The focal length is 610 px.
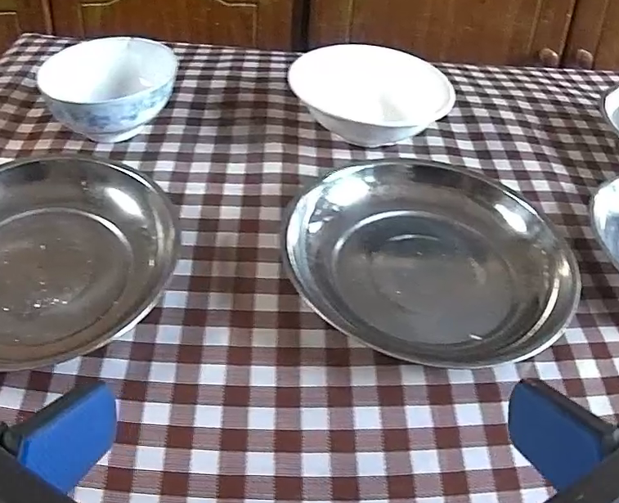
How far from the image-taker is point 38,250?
16.80 inches

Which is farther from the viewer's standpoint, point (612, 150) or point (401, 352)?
point (612, 150)

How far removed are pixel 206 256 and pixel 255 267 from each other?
0.123 ft

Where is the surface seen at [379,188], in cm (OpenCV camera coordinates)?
(5.6, -5.1, 48.7)

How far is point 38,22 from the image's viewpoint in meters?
0.82

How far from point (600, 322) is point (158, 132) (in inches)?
16.45

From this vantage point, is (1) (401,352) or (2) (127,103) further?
(2) (127,103)

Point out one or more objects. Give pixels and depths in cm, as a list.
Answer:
- checked counter [318,384]: 36.3 cm

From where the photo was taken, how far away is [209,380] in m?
0.36

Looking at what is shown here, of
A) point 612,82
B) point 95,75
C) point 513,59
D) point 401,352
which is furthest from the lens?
point 513,59

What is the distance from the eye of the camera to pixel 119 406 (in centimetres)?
34.1

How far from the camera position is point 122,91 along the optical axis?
1.854 feet

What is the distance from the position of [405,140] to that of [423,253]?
0.16 metres

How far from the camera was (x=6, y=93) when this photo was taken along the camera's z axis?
0.59 meters

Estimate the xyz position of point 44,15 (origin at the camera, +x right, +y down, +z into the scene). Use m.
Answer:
(-0.401, -0.355, 0.810)

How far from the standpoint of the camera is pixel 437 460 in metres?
0.33

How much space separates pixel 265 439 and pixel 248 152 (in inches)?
11.13

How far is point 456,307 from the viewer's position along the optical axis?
0.42 metres
